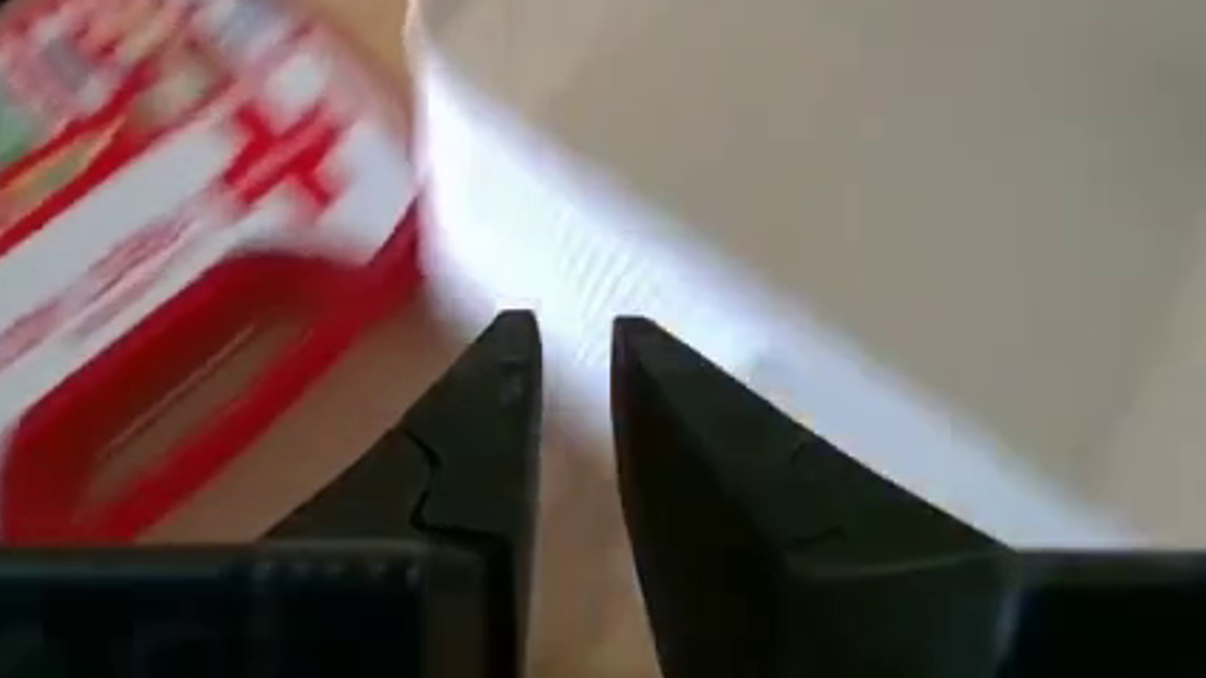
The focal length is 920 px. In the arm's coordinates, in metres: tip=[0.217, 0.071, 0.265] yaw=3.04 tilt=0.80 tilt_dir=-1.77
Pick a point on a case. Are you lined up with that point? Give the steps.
Case: at (15, 310)
Spot straight below the gripper: (474, 537)
Offset right in the picture ≈ -0.148 m
Offset up in the picture ≈ 0.065 m
Picture right, in the arm's axes = (cos(yaw), sin(yaw)) = (cos(3.04), sin(3.04)) = (-0.995, 0.101)
Picture up, in the arm's axes = (-sin(yaw), cos(yaw)) = (-0.101, -0.995)
Move = offset right × picture right + offset up × picture up = -0.148 × (-0.995, 0.101) + 0.065 × (-0.101, -0.995) = (0.141, -0.080) m
Target = tip + move = (0.217, 0.071) + (0.141, -0.080) = (0.358, -0.009) m
Distance to move = √(0.141² + (-0.080)²) = 0.162 m
Lined up (within 0.02 m)? 0.162 ≥ 0.02, so no
